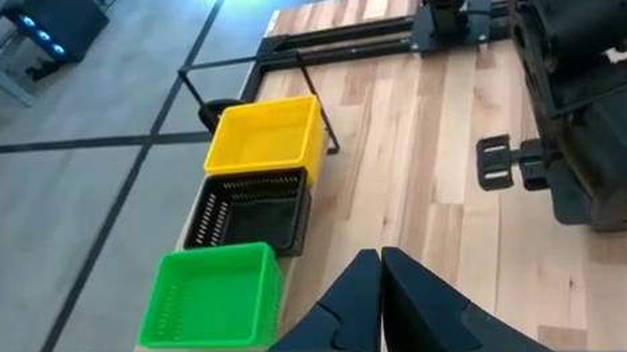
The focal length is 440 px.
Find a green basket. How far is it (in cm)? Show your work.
Position in the image: (212, 311)
Edges: (152, 296), (281, 296)
Span in the image = 281 − 152 = 129 px
True span ≈ 16.0 cm
Depth = focal length × true span ÷ span in the image = 440 × 16.0 ÷ 129 = 54.6 cm
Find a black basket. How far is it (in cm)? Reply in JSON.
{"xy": [254, 206], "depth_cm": 62.2}
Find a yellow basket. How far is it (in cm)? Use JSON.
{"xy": [269, 136], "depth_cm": 65.7}
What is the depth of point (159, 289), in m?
0.527
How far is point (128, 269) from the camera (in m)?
1.875
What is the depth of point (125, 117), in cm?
255.0
